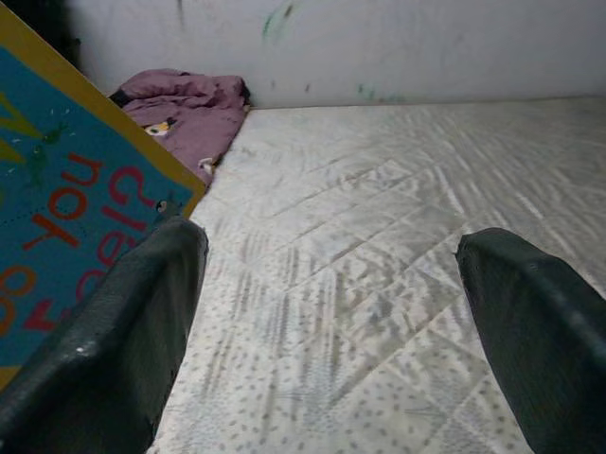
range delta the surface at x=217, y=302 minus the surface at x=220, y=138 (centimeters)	-50.7
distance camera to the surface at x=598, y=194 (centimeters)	81.4
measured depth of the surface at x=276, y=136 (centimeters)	117.6
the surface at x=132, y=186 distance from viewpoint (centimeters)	23.7
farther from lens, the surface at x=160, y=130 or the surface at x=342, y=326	surface at x=160, y=130
